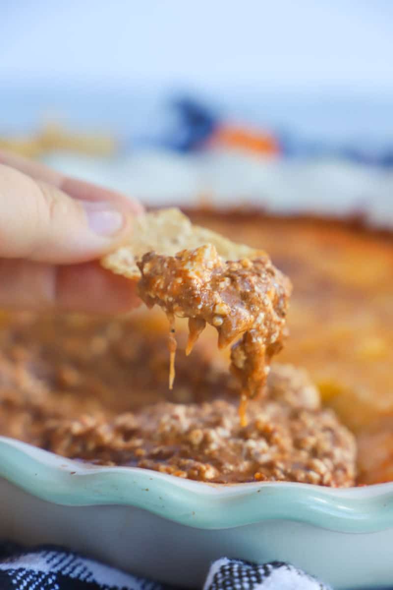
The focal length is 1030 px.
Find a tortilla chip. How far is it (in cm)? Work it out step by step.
Pixel: (169, 242)
Edge pixels: (102, 258), (262, 250)
Size in the image = sqrt((262 - 102)^2 + (258 - 250)^2) = 160 px
Physical size ≈ 4.6 cm
Distance = focal length * physical size / size in the image = 1030 * 4.6 / 160 = 29.6 cm
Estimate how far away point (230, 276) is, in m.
0.258
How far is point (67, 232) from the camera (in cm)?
29.1
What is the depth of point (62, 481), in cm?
24.2
